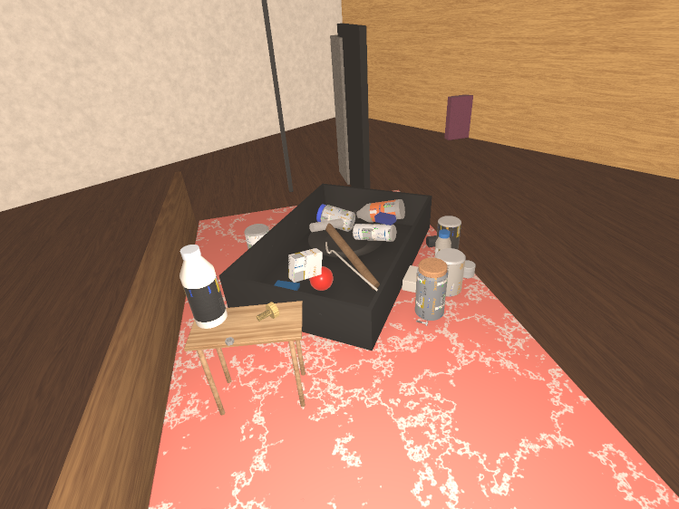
**What distance separates the spot at pixel (451, 208) from the camera? No need to be exact.**
Approx. 276cm

**Camera-to-spot at pixel (312, 326) range? No need to be exact.**
Approx. 92cm

**Depth ordering question: the can at (374, 232) in front of the box at (305, 264) relative to the camera? Write 1 for yes and 0 for no.**
0

**Say the depth of the bottle at (201, 288). No need to be exact.**
Approx. 65cm

**Depth to the spot at pixel (402, 279), please. No need to be exact.**
Approx. 105cm

**Depth check: is the spot at pixel (443, 288) in front of the spot at pixel (197, 303) from the camera's point of view? Write 1 for yes and 0 for no.**
0

**Find the depth of the spot at pixel (518, 422). No need to be exact.**
Approx. 72cm

**Determine whether the spot at pixel (277, 244) is located at a distance greater than 93cm from the camera. Write 1 for yes and 0 for no.**
1

